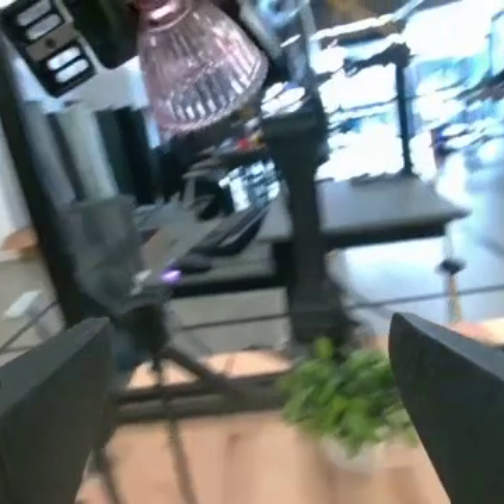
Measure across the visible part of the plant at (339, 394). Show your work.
Real span ≈ 12.6 cm
Opposite edges: (323, 339), (357, 452)
Apparent span = √((357 − 323)² + (452 − 339)²) = 118 px
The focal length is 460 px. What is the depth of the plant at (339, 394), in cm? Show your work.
Depth = focal length × real span ÷ apparent span = 460 × 12.6 ÷ 118 = 49.1 cm
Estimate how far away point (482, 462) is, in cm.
7.6
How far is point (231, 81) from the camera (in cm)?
23.6
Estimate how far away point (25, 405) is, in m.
0.064
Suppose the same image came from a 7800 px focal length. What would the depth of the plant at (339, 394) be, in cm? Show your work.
Depth = focal length × real span ÷ apparent span = 7800 × 12.6 ÷ 118 = 832.9 cm
